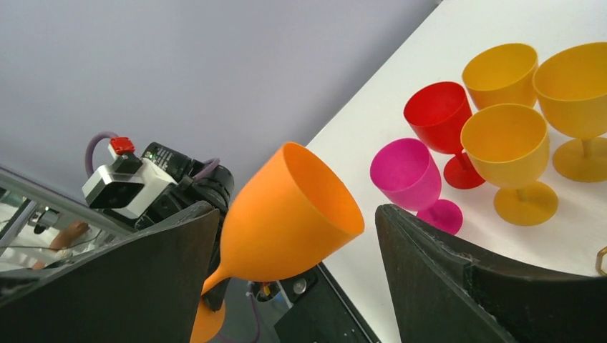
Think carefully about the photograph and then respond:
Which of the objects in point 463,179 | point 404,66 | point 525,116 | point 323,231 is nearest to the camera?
point 323,231

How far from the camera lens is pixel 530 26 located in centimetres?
59.9

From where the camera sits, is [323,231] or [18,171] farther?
[18,171]

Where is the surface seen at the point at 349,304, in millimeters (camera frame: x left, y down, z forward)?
(-81, 226, 515)

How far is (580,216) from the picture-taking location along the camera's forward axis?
38.8 cm

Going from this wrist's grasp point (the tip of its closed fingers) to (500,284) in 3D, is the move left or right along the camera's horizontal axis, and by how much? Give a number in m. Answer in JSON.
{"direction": "right", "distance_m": 0.040}

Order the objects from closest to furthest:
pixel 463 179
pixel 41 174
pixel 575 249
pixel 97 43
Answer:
pixel 575 249 → pixel 463 179 → pixel 97 43 → pixel 41 174

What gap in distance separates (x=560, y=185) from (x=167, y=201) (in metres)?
0.501

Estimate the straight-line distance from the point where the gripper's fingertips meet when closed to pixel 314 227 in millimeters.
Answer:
40

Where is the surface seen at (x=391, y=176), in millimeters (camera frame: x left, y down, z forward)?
(-133, 10, 452)

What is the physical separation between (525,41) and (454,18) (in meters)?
0.217

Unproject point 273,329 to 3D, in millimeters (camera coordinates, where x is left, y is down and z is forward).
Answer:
(51, 300, 579)

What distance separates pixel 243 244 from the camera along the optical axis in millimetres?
208

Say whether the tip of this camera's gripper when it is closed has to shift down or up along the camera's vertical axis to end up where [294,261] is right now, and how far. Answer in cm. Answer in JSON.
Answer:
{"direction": "down", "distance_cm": 4.2}

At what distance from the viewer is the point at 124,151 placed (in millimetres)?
302

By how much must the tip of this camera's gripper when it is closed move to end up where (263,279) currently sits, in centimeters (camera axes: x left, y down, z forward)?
(2.5, 6.1, 7.3)

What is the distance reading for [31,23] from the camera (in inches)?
21.31

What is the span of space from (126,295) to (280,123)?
78.4 centimetres

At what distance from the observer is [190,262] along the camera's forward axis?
0.113 meters

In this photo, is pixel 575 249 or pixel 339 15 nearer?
pixel 575 249

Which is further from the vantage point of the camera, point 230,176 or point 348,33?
point 348,33

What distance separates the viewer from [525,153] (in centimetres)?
36.3

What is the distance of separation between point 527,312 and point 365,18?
2.908 ft

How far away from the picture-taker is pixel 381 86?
30.76 inches

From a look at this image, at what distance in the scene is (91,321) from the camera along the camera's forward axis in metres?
0.061

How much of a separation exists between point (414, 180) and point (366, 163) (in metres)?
0.208

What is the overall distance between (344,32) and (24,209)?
920 millimetres
